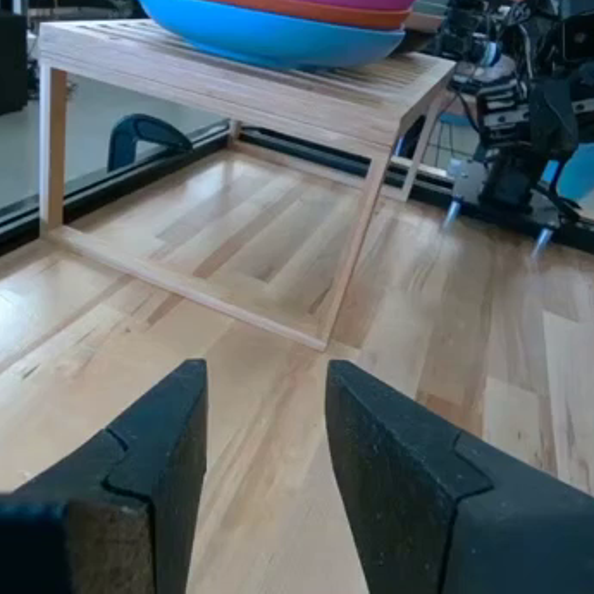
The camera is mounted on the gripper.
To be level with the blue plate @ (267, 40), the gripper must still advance 27.1 cm.
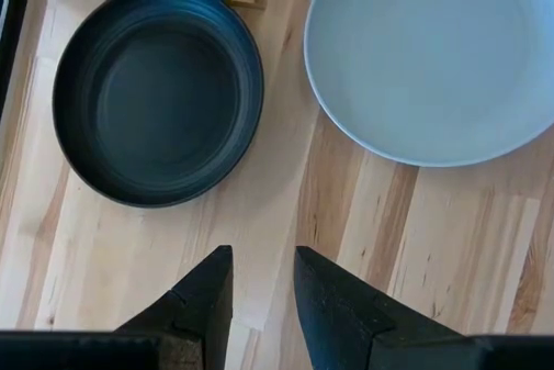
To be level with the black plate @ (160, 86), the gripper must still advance 24.6 cm.
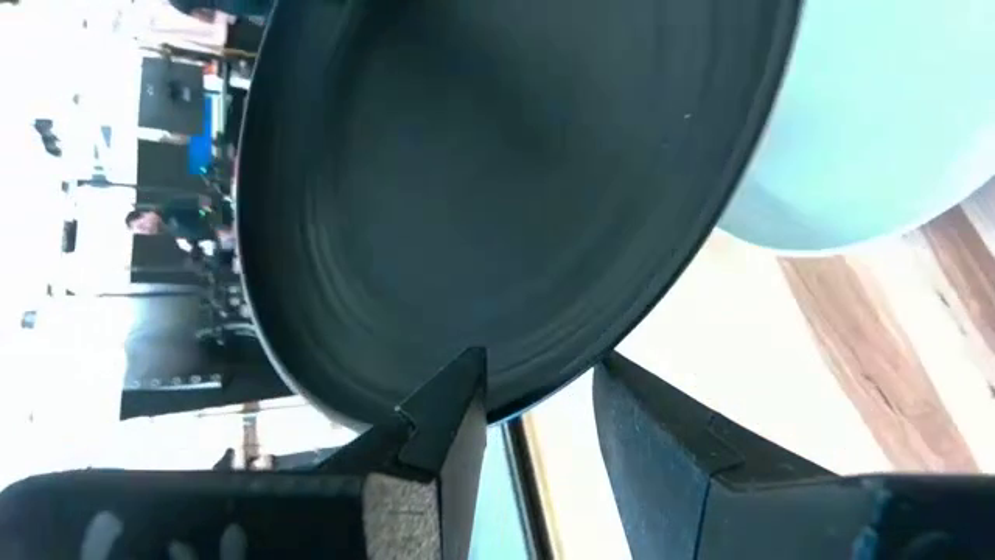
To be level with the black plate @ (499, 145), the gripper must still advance 6.3 cm.
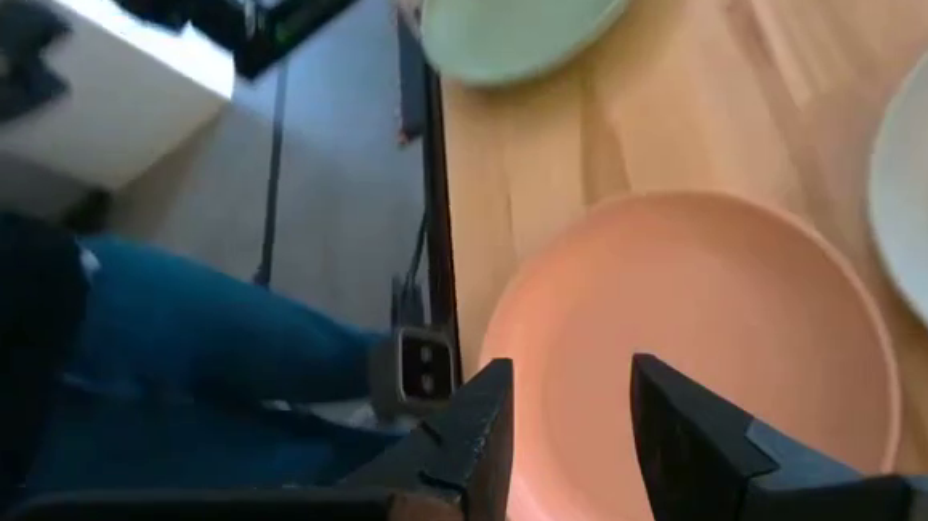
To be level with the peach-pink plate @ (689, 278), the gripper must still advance 16.4 cm.
